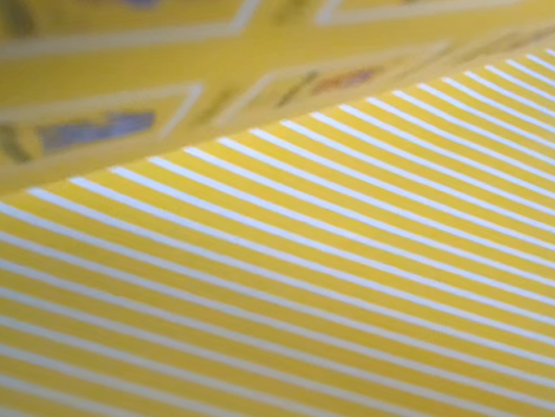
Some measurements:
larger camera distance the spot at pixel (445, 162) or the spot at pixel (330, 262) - the spot at pixel (445, 162)
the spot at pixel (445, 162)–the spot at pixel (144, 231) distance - 0.08 m
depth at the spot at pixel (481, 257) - 0.14 m
